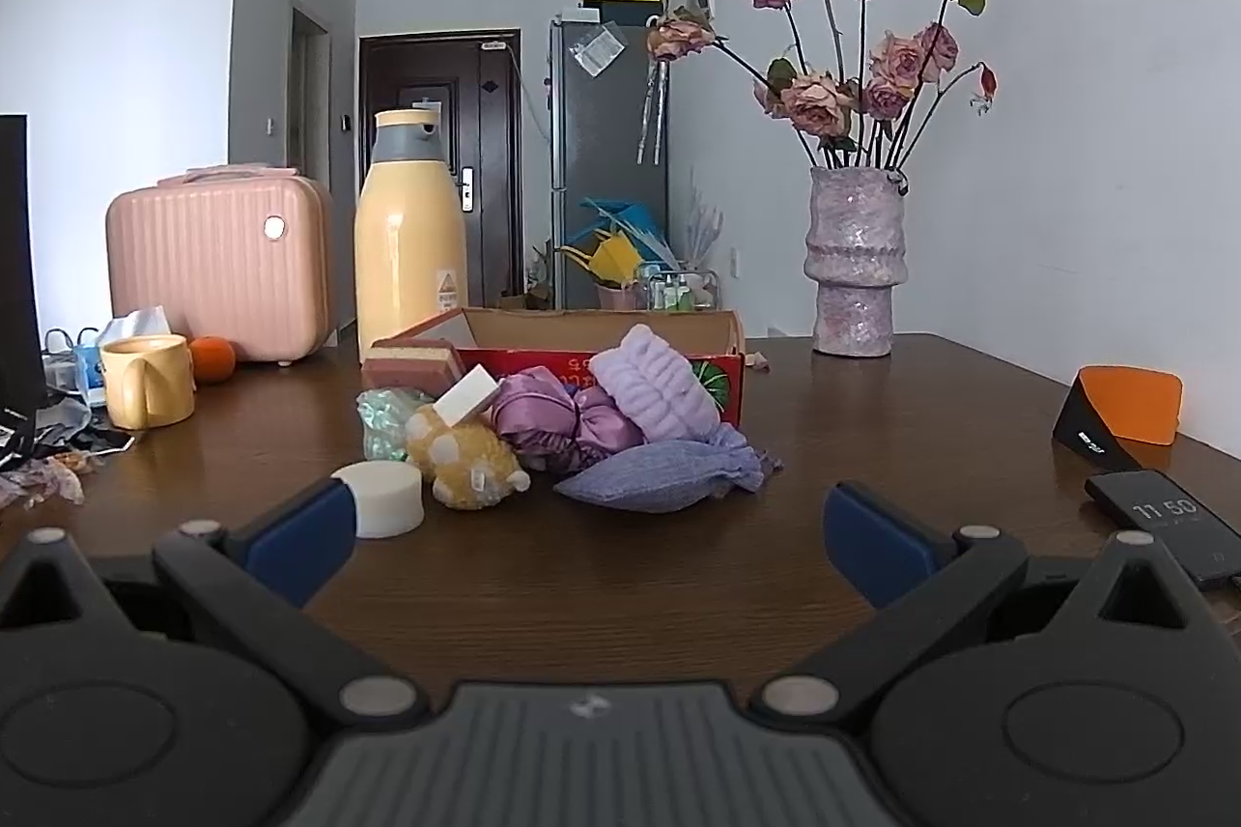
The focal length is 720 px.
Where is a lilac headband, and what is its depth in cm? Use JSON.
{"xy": [653, 397], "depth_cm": 48.7}
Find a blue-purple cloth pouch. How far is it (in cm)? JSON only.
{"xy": [653, 479], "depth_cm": 42.7}
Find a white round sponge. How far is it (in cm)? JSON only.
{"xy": [388, 499], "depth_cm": 41.7}
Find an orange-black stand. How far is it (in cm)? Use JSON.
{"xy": [1122, 405], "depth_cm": 51.3}
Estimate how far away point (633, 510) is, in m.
0.459
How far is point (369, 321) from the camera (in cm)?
84.6
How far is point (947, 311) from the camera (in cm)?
101.2
